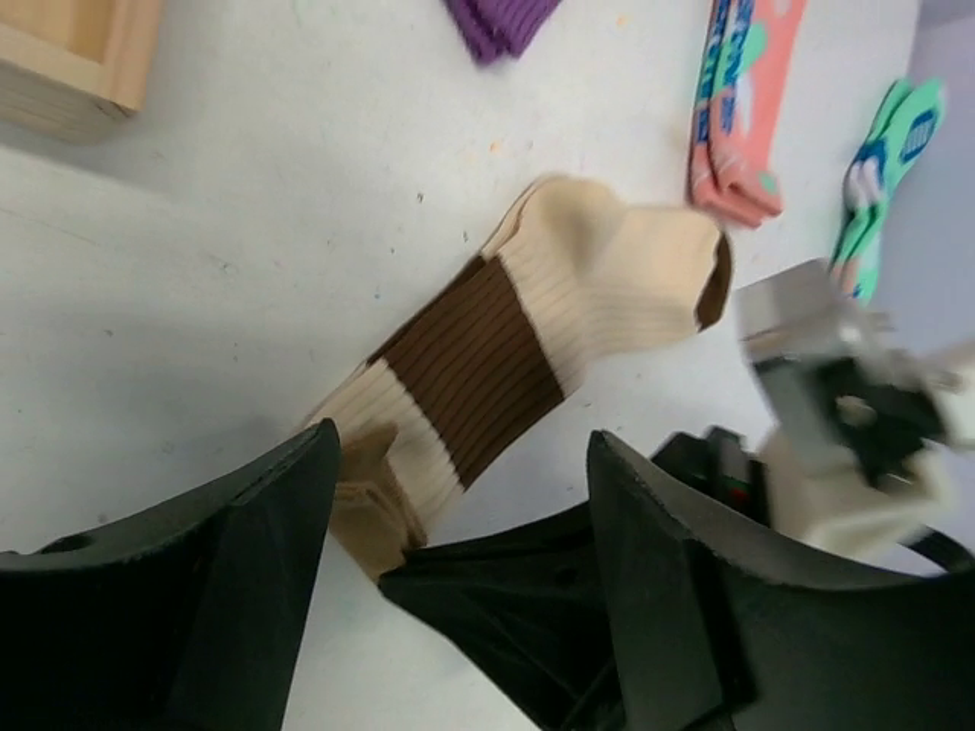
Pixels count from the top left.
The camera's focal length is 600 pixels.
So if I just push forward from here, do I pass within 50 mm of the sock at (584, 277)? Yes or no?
no

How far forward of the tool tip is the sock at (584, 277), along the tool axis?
126 mm

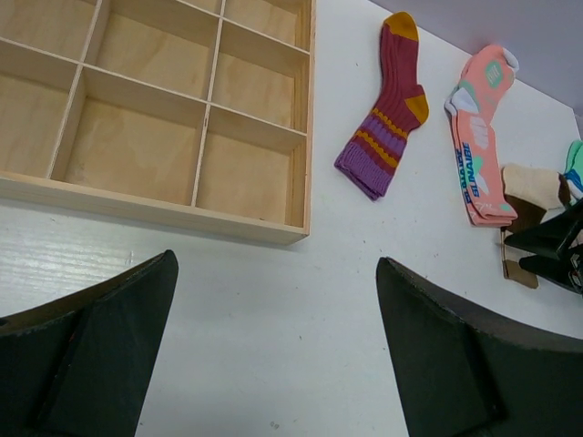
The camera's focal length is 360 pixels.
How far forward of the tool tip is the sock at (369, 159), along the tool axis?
273 mm

